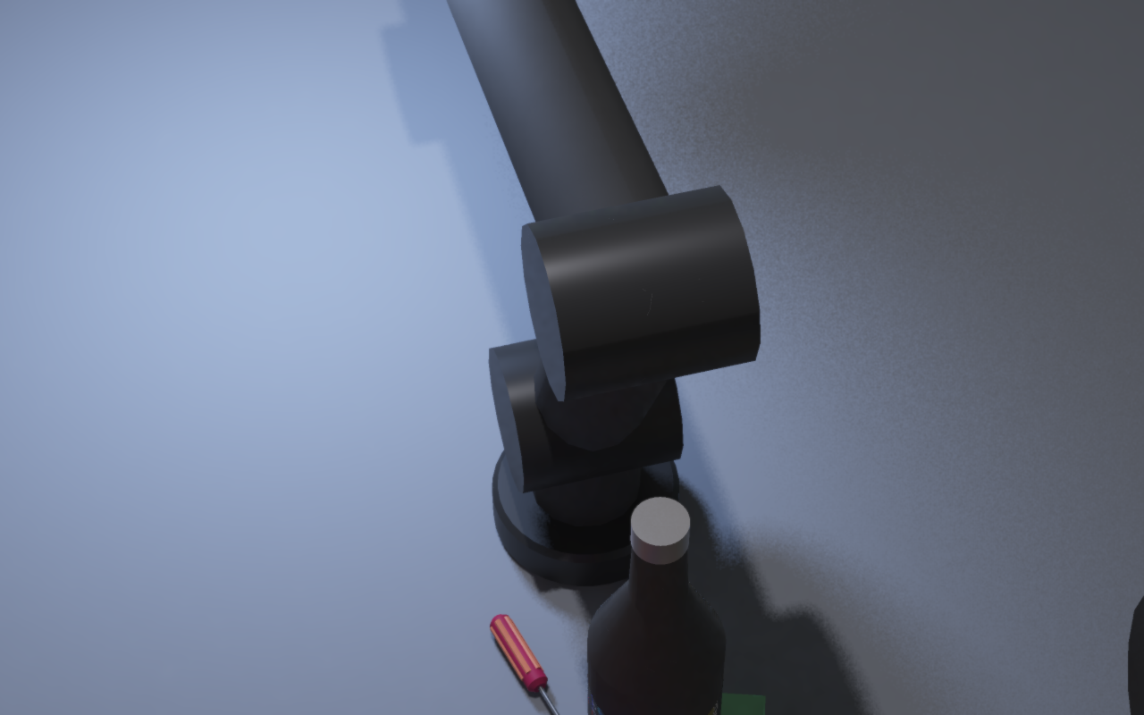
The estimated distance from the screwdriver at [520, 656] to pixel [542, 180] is 0.4 metres.
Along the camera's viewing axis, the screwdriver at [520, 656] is 1.4 metres out.
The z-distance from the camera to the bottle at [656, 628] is 1.2 metres.
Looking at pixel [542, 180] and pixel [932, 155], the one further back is pixel [932, 155].
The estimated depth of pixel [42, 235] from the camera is 1.7 metres.
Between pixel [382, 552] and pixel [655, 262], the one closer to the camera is pixel [655, 262].
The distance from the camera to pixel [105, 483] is 1.5 metres.
